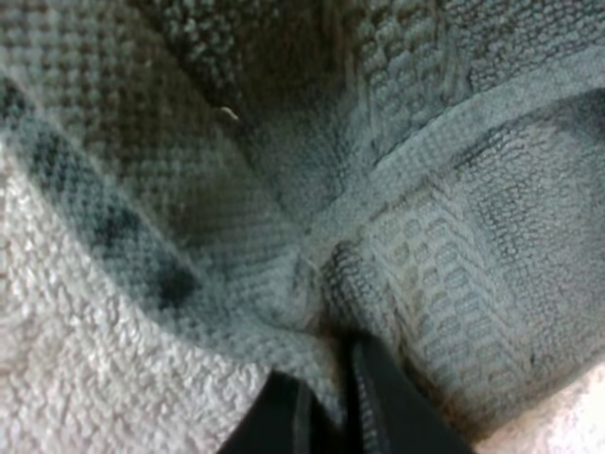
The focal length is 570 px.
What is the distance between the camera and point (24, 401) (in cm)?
10.2

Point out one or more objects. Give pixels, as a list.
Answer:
- crumpled towel (444, 284)

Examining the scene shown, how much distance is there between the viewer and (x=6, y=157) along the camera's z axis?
8.8 cm

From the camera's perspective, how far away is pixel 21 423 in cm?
10.3
